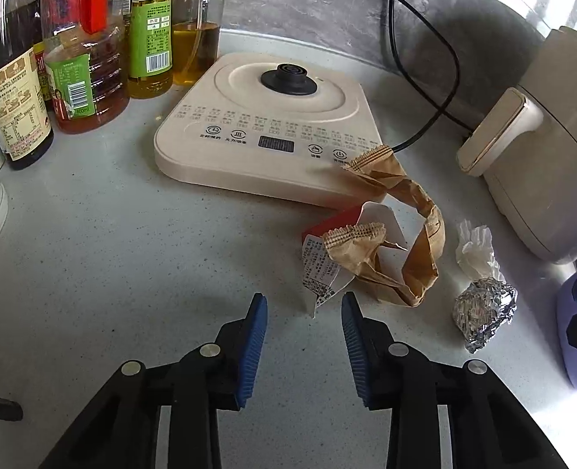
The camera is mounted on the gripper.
Is distance camera to the spot at (236, 84) smaller than 50 centimetres? Write 1 for yes and 0 for no.
1
What depth would a depth sensor at the camera report for the spot at (428, 63) (centimetres)? Tell me briefly.
About 27.1 centimetres.
Am I right that the spot at (271, 410) is closer to the camera than the spot at (181, 268), or not? Write 1 for yes and 0 for no.
1
